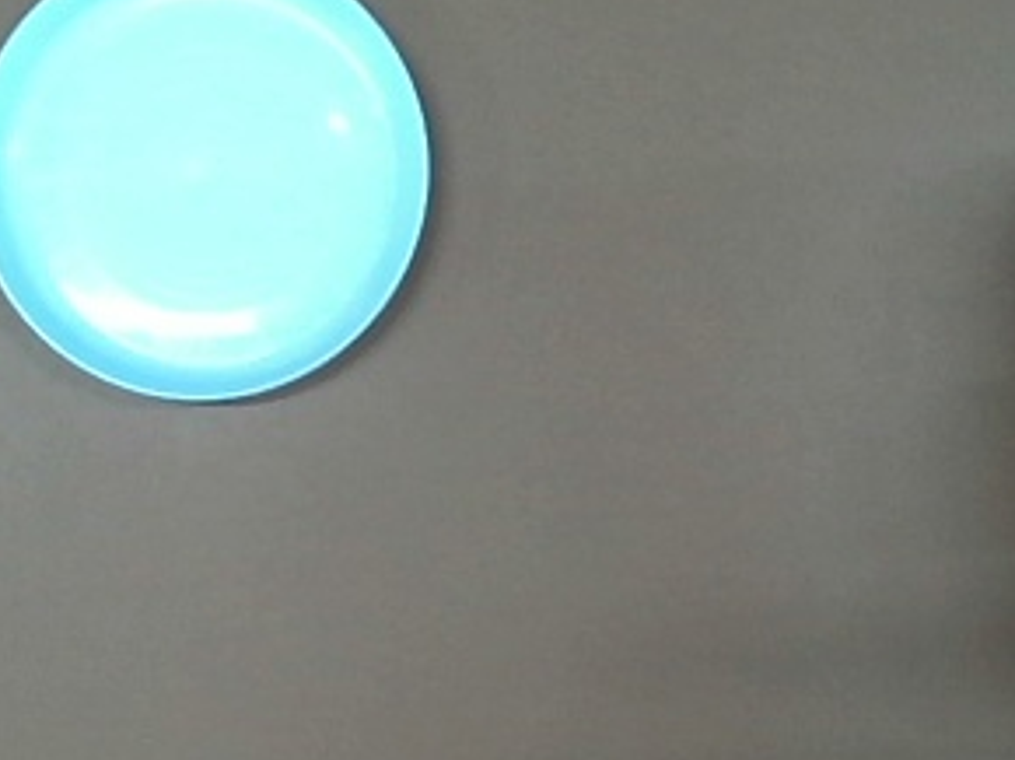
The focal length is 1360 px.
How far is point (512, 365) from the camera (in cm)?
56.8
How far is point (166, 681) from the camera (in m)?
0.569
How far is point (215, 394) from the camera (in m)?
0.553
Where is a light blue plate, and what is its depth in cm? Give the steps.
Pixel: (197, 159)
Edge pixels: (37, 7), (361, 332)
Apparent size = sqrt((361 - 37)^2 + (332 - 7)^2) = 459 px
Real size ≈ 18.5 cm
Distance = focal length * real size / apparent size = 1360 * 18.5 / 459 = 54.8 cm
